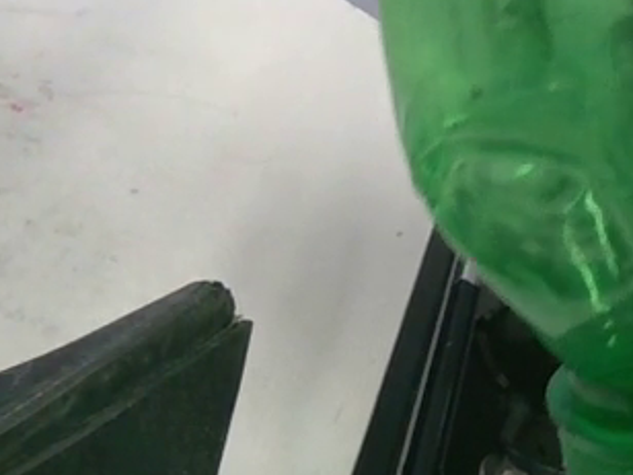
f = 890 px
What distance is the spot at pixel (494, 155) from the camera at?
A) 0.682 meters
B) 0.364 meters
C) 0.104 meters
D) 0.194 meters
C)
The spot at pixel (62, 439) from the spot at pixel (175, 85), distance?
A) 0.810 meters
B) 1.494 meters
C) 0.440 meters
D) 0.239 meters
C)
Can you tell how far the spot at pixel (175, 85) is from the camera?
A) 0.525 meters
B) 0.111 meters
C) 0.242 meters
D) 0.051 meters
A)
